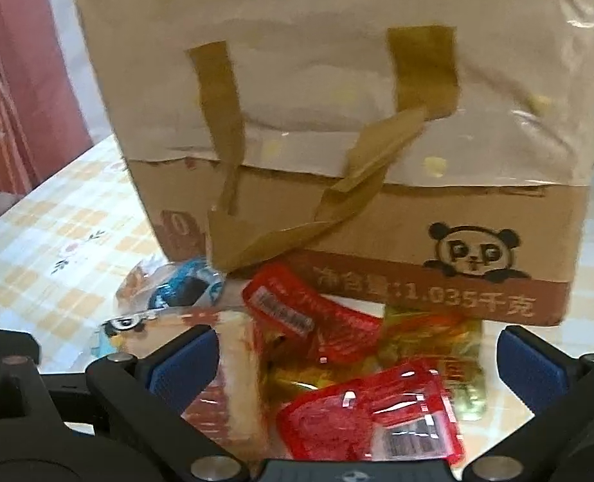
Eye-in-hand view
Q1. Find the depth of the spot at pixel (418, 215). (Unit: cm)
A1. 23.0 centimetres

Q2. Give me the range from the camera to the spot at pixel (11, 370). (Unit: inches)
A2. 3.2 inches

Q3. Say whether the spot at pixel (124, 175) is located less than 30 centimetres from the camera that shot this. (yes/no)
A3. No

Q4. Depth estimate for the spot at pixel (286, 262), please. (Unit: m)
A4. 0.299 metres

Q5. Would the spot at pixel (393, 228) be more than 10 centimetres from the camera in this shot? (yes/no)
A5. Yes

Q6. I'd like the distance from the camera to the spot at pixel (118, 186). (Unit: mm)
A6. 518 millimetres

